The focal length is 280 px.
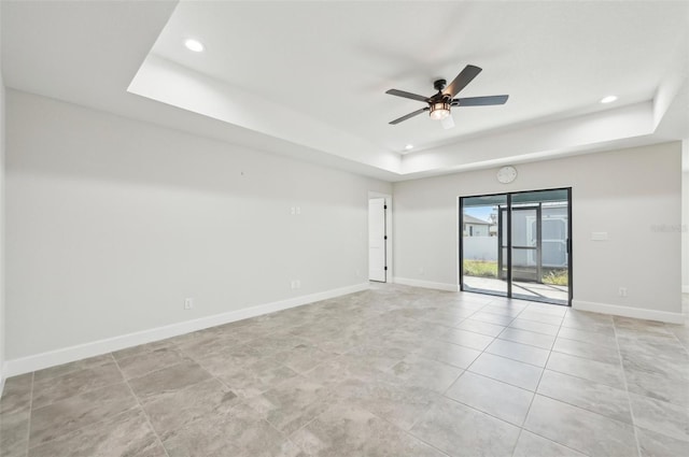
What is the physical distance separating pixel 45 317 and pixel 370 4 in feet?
13.3

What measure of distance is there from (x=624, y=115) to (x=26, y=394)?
23.6ft

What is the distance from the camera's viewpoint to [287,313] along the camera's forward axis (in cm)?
440

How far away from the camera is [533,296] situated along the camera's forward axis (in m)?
5.29

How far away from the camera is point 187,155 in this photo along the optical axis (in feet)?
11.9

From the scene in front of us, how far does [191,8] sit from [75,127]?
1.89 metres

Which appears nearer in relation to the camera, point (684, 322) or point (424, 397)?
point (424, 397)

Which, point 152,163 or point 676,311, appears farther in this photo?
point 676,311

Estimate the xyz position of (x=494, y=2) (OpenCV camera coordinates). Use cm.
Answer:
(113, -169, 207)

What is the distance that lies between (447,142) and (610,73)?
8.18 feet

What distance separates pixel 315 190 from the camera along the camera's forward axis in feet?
17.1

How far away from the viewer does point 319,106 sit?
3814mm

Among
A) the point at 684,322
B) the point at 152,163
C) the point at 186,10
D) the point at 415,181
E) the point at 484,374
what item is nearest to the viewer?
the point at 186,10

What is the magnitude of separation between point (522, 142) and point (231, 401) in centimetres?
530

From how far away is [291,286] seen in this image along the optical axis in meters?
4.77

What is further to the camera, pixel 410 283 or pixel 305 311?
pixel 410 283

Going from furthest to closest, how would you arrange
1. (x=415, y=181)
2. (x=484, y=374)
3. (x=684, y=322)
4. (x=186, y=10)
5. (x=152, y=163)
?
(x=415, y=181) > (x=684, y=322) > (x=152, y=163) > (x=484, y=374) > (x=186, y=10)

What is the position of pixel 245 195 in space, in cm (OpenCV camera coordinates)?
(-150, -51, 421)

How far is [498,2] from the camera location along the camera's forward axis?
2.08m

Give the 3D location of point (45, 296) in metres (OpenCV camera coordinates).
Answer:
(-2.89, 0.66, 2.68)

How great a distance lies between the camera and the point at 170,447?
1676mm

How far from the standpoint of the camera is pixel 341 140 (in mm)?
4688

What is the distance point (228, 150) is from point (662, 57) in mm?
4975
